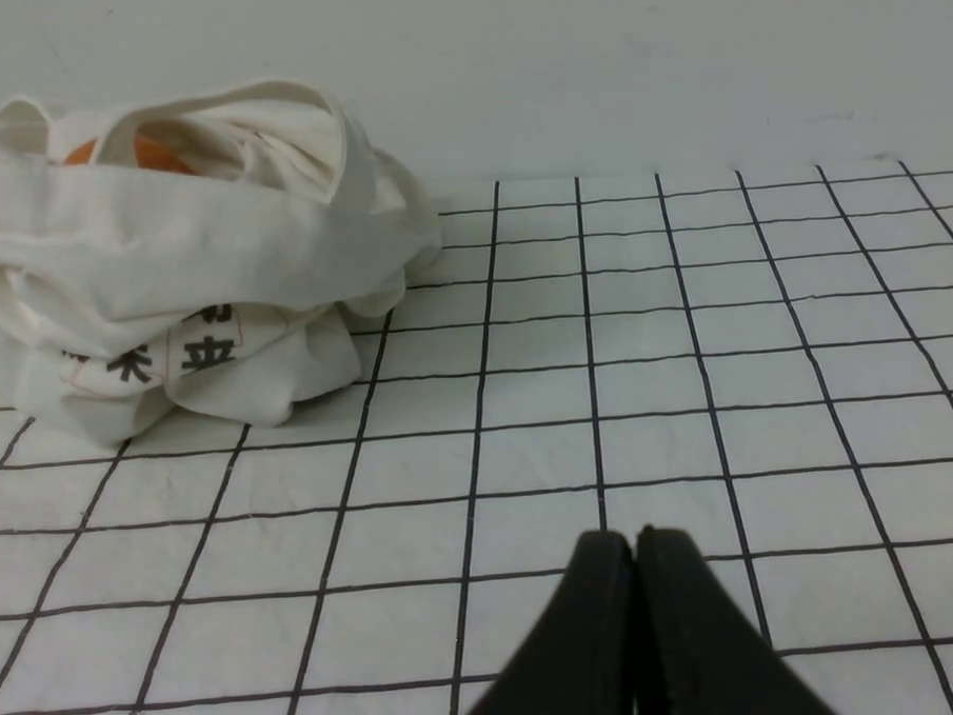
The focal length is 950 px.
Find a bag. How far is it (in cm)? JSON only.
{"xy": [162, 263], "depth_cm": 32.2}
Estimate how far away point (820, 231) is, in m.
0.511
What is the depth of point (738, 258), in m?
0.491
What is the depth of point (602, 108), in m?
0.544
